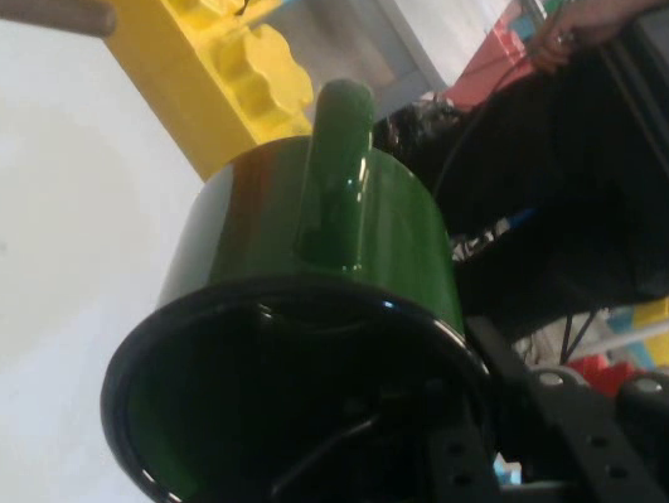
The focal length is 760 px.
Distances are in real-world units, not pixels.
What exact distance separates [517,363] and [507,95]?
103.5cm

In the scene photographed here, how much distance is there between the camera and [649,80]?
97.6 centimetres

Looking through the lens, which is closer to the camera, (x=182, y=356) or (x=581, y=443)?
(x=581, y=443)

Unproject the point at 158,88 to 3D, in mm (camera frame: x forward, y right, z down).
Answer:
(943, -219, -203)

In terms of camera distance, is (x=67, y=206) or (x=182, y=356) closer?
(x=182, y=356)

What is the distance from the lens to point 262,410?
194 millimetres

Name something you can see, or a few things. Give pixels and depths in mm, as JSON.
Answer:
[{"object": "green mug", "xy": [295, 346], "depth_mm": 198}]

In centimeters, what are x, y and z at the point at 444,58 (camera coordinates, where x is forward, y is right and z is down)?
(141.5, 20.4, -35.9)

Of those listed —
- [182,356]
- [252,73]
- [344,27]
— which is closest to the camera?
[182,356]

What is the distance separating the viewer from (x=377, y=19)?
133.2cm

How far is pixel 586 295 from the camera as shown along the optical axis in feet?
3.674

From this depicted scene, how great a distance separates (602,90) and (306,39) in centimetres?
135.7

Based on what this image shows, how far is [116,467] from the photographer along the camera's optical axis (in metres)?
0.495

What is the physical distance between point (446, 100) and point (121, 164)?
1.691 meters

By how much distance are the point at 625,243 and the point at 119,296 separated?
0.752m

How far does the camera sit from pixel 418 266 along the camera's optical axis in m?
0.154

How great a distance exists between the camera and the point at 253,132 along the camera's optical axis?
0.949 meters

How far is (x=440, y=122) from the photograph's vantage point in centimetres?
217.1
